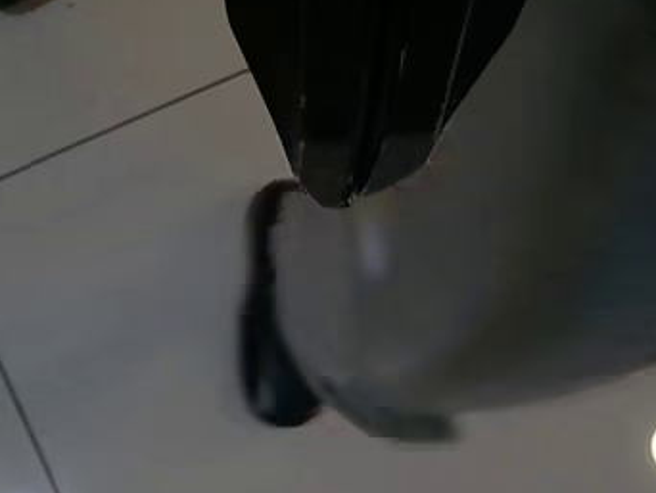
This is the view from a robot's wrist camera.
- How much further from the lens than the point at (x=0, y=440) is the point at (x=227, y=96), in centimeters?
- 9.3 centimetres
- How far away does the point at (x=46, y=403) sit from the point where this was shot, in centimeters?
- 57.5 centimetres
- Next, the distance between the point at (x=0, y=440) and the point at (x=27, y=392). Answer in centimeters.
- 4.1 centimetres
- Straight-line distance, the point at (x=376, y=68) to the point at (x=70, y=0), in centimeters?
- 64.5 centimetres
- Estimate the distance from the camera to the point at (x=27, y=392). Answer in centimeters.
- 57.4 centimetres
